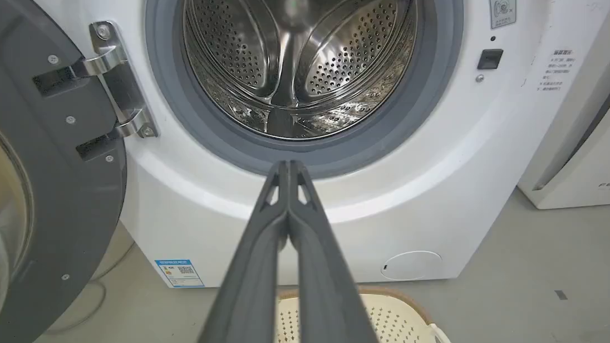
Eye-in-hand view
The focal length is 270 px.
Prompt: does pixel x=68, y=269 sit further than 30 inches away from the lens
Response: no

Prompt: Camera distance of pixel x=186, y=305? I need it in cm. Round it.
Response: 58 centimeters from the camera.

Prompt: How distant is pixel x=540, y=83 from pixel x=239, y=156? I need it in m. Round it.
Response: About 0.37 meters, straight-line.

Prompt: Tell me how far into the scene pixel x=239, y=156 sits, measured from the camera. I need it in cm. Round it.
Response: The depth is 38 centimeters.

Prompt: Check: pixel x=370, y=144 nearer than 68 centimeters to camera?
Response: yes

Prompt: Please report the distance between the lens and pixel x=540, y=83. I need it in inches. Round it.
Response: Pixel x=540, y=83 sits about 12 inches away.

